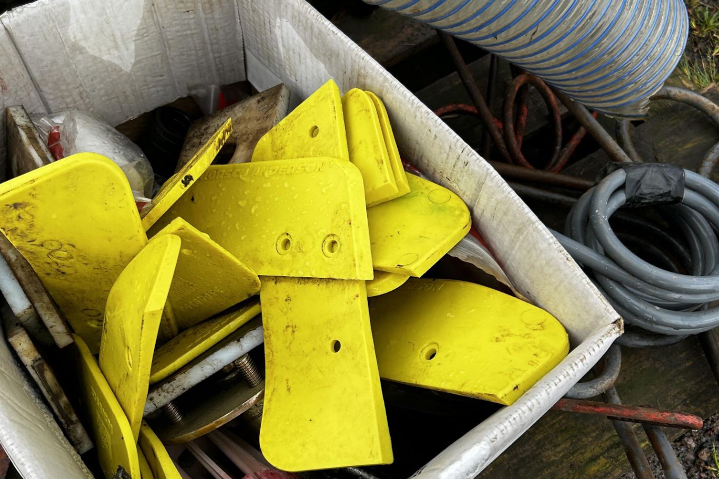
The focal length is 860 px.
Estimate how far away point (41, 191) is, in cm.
61.7
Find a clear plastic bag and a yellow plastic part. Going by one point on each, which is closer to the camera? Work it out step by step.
Clear plastic bag: at (98, 142), depth ≈ 75.9 cm
Yellow plastic part: at (111, 440), depth ≈ 65.6 cm
Depths: 65.6 < 75.9
Closer to the camera: yellow plastic part
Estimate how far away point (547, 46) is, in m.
0.78
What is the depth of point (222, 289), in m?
0.70
